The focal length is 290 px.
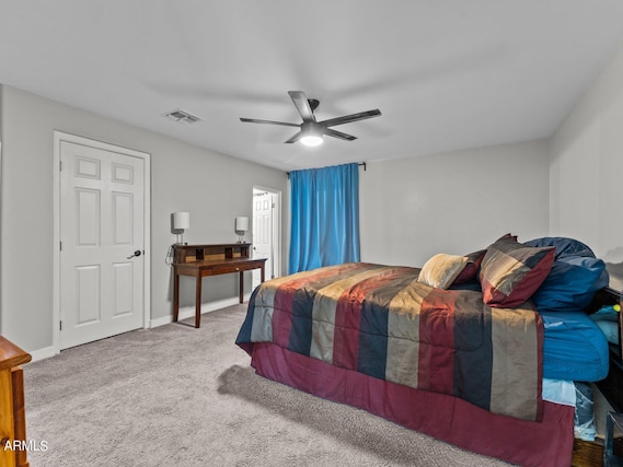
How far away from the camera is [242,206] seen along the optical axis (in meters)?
4.81

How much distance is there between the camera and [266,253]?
18.9ft

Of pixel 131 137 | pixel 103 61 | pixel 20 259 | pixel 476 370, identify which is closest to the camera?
pixel 476 370

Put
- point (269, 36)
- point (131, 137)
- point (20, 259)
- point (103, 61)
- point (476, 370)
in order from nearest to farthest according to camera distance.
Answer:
1. point (476, 370)
2. point (269, 36)
3. point (103, 61)
4. point (20, 259)
5. point (131, 137)

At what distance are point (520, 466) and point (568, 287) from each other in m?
0.94

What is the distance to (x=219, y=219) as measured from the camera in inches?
175

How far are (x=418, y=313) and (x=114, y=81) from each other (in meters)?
2.91

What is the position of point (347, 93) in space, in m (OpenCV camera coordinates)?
(0.32, -1.22, 2.56)

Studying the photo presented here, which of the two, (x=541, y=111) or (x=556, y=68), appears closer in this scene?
(x=556, y=68)

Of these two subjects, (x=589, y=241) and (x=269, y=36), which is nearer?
(x=269, y=36)

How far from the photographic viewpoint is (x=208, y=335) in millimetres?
3296

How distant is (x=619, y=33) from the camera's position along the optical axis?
5.70 feet

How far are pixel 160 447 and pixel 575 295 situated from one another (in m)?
2.36

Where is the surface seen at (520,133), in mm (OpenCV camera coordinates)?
(2551, -1213, 3513)

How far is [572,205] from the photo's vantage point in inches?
112

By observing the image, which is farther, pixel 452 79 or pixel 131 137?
pixel 131 137

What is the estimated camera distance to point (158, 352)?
2.84m

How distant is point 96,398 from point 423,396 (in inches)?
85.0

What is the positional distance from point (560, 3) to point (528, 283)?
59.8 inches

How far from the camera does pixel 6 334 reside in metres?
2.54

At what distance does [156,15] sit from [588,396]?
2993mm

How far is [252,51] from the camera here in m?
2.00

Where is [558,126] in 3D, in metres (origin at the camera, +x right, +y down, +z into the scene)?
(2.78, -1.20, 3.22)
